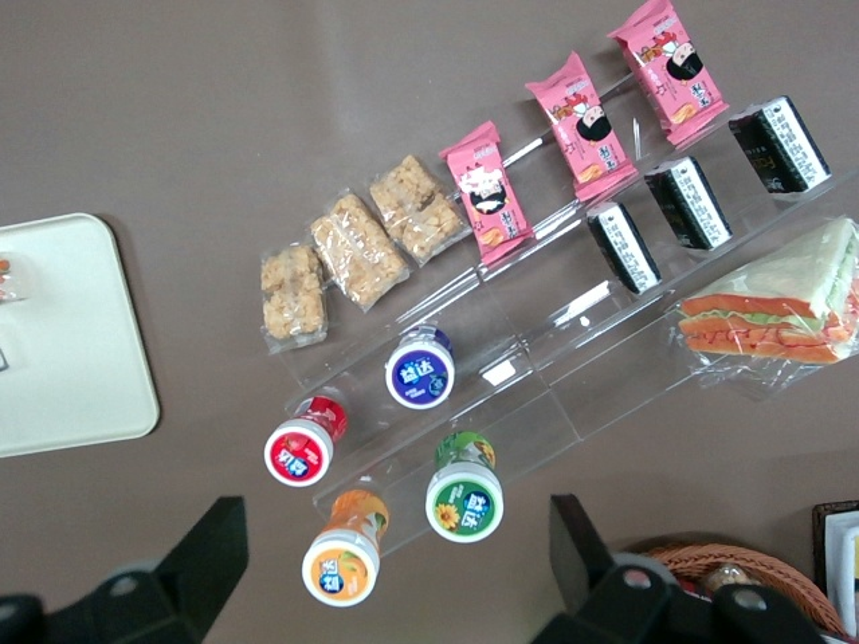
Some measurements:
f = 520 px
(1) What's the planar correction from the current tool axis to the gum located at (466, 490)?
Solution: Right: 3.0 cm, down: 9.0 cm
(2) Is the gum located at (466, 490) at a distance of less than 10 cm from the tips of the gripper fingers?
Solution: No
